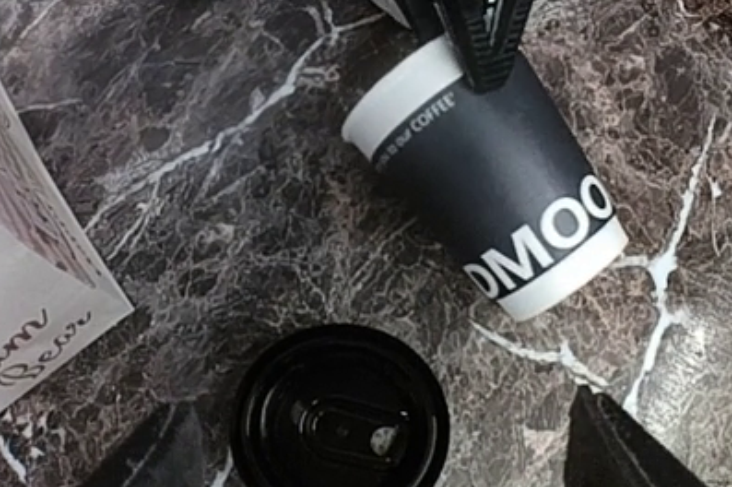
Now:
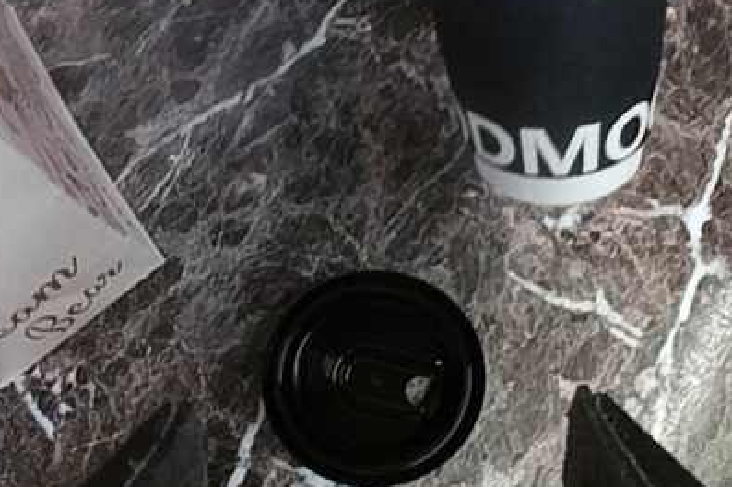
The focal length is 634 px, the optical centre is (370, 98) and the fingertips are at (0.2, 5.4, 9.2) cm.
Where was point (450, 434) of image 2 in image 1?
[416, 484]
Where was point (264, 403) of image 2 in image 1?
[232, 451]
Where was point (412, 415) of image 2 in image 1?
[378, 465]
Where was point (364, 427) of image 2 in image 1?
[330, 476]
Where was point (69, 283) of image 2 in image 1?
[39, 333]
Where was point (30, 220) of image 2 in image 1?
[0, 276]
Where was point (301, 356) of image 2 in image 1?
[268, 407]
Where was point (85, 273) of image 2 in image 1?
[55, 324]
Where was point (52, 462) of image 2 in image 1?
out of view
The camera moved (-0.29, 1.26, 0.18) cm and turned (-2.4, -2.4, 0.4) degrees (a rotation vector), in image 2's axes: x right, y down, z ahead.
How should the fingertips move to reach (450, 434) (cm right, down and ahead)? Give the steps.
Match in image 1: (416, 484)
Lens distortion: too large to triangulate
Depth by eye ~ 21.7 cm
Right of the camera ~ 3.1 cm
Down from the camera ~ 12.8 cm
Offset = (right, down, depth) - fingertips = (3.1, 12.8, 21.7) - (0.2, 5.4, 9.2) = (2.9, 7.4, 12.5) cm
Would closing now pinch that exact spot? no
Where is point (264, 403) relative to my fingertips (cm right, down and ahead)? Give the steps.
Match in image 1: (232, 451)
Lens distortion: too large to triangulate
Depth by eye ~ 23.2 cm
Right of the camera ~ -4.2 cm
Down from the camera ~ 12.2 cm
Offset = (right, down, depth) - fingertips = (-4.2, 12.2, 23.2) - (0.2, 5.4, 9.2) = (-4.4, 6.8, 14.0) cm
Would closing now pinch that exact spot? no
